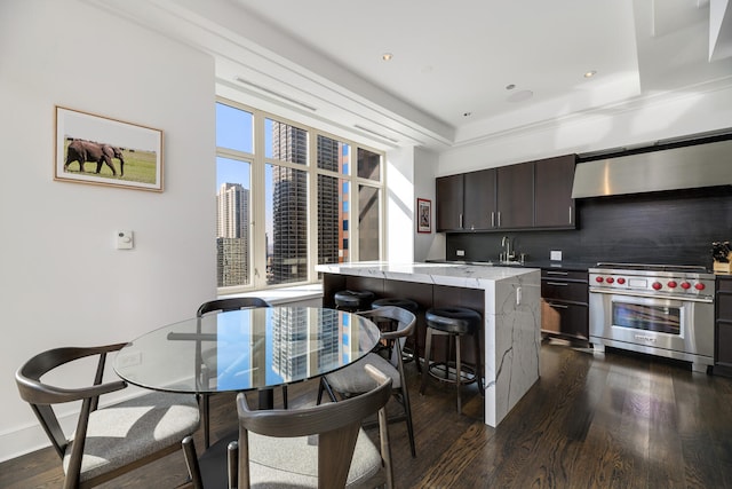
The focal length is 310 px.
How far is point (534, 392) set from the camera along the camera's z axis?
254 centimetres

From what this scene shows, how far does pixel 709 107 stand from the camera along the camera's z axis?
3121mm

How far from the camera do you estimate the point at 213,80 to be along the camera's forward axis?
8.64 ft

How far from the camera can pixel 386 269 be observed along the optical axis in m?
2.79

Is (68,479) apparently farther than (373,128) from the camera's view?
No

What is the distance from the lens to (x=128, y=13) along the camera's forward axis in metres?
2.14

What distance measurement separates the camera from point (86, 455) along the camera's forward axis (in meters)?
1.14

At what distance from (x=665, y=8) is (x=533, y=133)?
2343mm

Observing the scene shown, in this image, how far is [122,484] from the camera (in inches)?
62.4

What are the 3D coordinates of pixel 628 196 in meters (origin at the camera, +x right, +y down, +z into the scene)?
(3.15, -0.58, 3.72)

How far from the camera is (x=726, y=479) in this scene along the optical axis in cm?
159

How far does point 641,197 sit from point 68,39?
18.0 ft

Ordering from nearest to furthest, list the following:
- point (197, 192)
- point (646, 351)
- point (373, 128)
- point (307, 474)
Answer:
1. point (307, 474)
2. point (197, 192)
3. point (646, 351)
4. point (373, 128)

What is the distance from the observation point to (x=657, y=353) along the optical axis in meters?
3.07

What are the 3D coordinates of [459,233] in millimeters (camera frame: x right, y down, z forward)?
(1605, -197, 5348)

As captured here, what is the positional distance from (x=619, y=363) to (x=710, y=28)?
2844 mm

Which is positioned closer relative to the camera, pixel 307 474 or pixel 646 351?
pixel 307 474

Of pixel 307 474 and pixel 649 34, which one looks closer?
pixel 307 474

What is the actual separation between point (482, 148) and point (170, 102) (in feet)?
13.6

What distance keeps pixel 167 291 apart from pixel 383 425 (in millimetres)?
2084

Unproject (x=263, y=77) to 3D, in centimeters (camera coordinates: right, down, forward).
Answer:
(-97, -158, 294)

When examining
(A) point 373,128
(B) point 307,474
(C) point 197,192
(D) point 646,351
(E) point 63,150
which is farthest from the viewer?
(A) point 373,128

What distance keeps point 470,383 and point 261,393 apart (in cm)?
162
